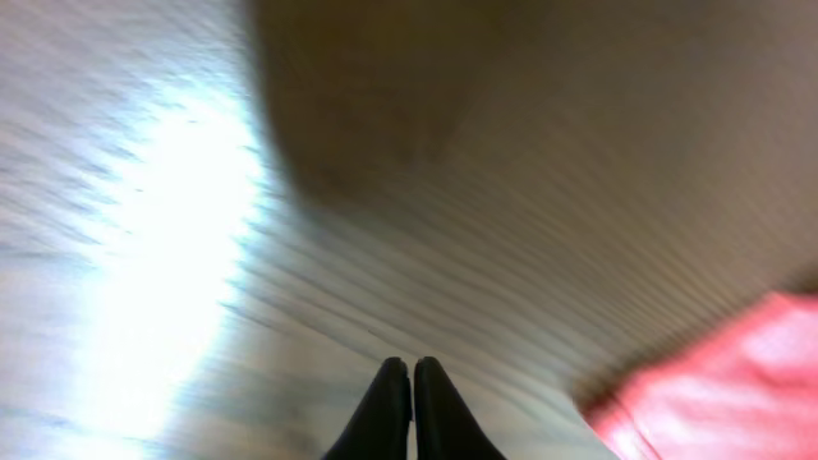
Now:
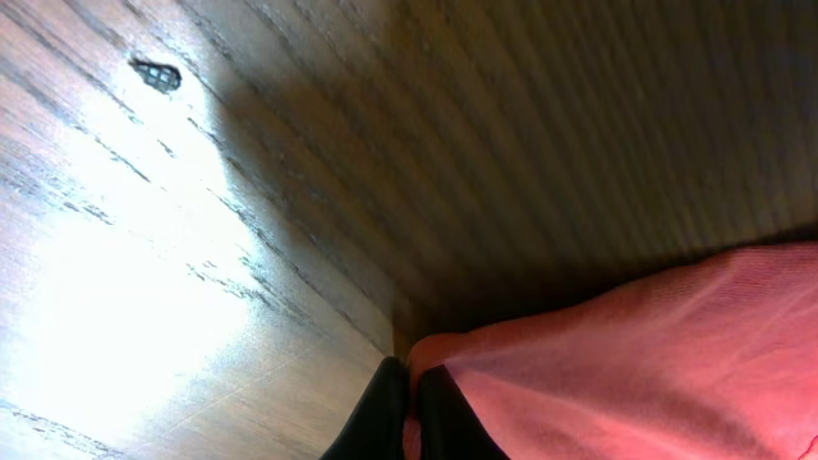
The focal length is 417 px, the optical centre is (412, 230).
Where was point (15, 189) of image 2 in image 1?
out of view
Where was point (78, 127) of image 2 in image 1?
out of view
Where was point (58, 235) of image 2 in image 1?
out of view
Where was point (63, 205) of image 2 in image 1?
out of view
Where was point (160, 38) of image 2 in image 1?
out of view
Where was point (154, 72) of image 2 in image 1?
out of view
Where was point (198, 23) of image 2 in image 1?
out of view
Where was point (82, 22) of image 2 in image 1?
out of view
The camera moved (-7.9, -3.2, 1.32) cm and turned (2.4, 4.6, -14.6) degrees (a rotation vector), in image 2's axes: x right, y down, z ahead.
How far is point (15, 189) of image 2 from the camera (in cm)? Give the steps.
Match in image 1: out of view, so can't triangulate
Depth ≈ 6.9 cm
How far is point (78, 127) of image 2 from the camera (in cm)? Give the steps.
Match in image 1: out of view, so can't triangulate
Depth ≈ 6.6 cm
